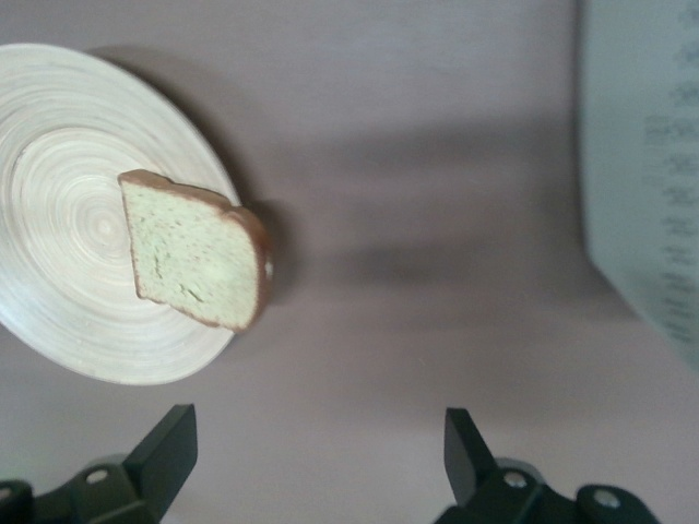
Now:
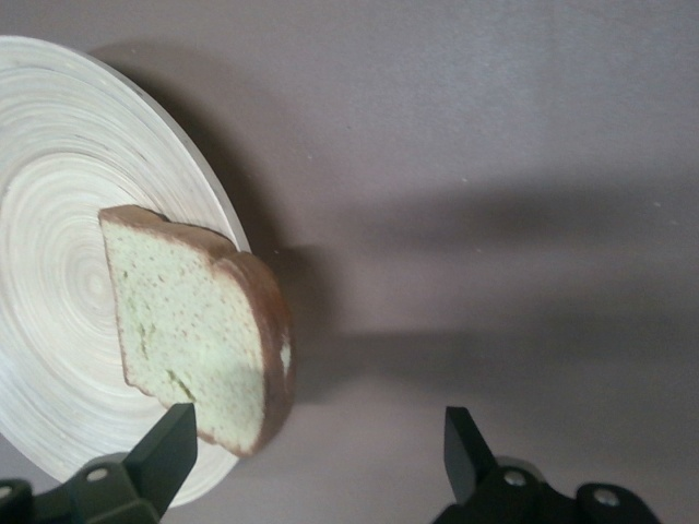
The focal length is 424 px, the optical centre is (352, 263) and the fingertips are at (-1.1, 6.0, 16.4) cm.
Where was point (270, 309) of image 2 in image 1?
[261, 241]
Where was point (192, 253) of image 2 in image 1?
[207, 207]
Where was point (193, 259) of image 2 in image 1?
[207, 211]
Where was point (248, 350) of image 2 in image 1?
[246, 266]
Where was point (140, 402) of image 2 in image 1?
[144, 312]
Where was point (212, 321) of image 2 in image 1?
[220, 249]
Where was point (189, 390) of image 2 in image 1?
[197, 295]
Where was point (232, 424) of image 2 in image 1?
[232, 312]
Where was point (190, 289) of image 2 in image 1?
[203, 230]
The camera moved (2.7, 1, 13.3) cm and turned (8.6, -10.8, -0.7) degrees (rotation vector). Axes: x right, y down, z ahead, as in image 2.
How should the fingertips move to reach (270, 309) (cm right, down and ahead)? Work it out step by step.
Same point in image 1: (261, 241)
Lens distortion: small
With the camera's turn undone = (261, 241) rotated by (-8.6, 10.8, 0.7) degrees = (342, 304)
Disparity in x = 342 - 270 = 72 px
Pixels from centre = 342 - 352 = -10 px
Depth = (focal length * move right - pixels from centre * move ahead) / disparity = (424 * 2.7 - (-10) * 13.3) / 72 = (1144.8 - (-133)) / 72 = 1277.8 / 72 = 17.7 cm
Right of the camera = (x - centre x) * depth / focal length = (270 - 352) * 17.7 / 424 = -3.4 cm
Down from the camera = (y - centre y) * depth / focal length = (309 - 263) * 17.7 / 424 = 1.9 cm
From the fingertips = (right, down, depth) - fingertips = (-3.4, 1.9, 17.7) - (-1.1, 6.0, 16.4) = (-2.3, -4.1, 1.3) cm
Between the fingers? no
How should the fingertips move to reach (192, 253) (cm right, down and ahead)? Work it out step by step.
Same point in image 1: (207, 207)
Lens distortion: small
With the camera's turn undone = (207, 207) rotated by (-8.6, 10.8, 0.7) degrees = (293, 271)
Disparity in x = 293 - 192 = 101 px
Pixels from centre = 293 - 352 = -59 px
Depth = (focal length * move right - pixels from centre * move ahead) / disparity = (424 * 2.7 - (-59) * 13.3) / 101 = (1144.8 - (-784.7)) / 101 = 1929.5 / 101 = 19.1 cm
Right of the camera = (x - centre x) * depth / focal length = (192 - 352) * 19.1 / 424 = -7.2 cm
Down from the camera = (y - centre y) * depth / focal length = (253 - 263) * 19.1 / 424 = -0.5 cm
From the fingertips = (right, down, depth) - fingertips = (-7.2, -0.5, 19.1) - (-1.1, 6.0, 16.4) = (-6.1, -6.5, 2.7) cm
Between the fingers? no
